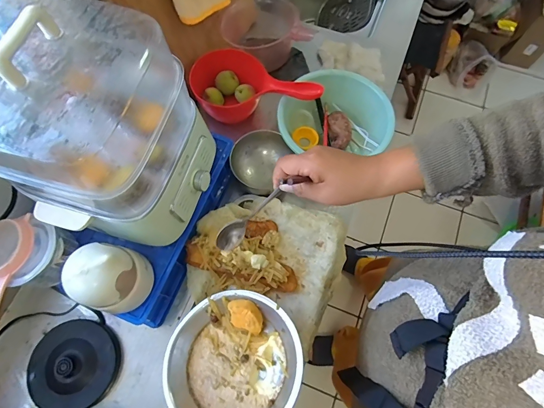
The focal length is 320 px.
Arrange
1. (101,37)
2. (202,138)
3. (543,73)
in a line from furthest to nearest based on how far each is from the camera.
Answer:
(543,73)
(202,138)
(101,37)

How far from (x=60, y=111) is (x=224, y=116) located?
40.8 centimetres

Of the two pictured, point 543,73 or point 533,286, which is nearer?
point 533,286

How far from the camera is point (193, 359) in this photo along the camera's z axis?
470mm

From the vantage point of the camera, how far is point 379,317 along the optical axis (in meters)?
0.472

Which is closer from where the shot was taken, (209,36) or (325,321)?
(209,36)

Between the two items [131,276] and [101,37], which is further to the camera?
[131,276]

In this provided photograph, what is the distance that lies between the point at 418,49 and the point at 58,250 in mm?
1741

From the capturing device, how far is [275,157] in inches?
26.43

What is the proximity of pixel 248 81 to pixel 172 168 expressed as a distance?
1.123 feet

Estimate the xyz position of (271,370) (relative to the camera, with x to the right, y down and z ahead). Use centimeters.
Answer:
(0.0, 23.9, 46.1)

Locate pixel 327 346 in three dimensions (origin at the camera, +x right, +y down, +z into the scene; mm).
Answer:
(217, 558, 1255)

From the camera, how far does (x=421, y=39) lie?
5.216 feet

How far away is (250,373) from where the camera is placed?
45.1 centimetres

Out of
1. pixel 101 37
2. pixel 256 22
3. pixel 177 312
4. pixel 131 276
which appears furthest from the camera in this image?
pixel 256 22

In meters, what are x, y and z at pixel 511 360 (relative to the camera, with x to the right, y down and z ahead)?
(0.196, 0.128, 0.262)

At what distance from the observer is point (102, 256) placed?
1.366ft

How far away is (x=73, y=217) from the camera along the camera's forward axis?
43.3 centimetres

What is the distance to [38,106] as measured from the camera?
32.0 centimetres

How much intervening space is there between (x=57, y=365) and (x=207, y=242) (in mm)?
315

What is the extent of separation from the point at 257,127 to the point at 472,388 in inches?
24.73

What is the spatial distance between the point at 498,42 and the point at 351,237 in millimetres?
1351

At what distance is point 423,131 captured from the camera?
5.720 ft
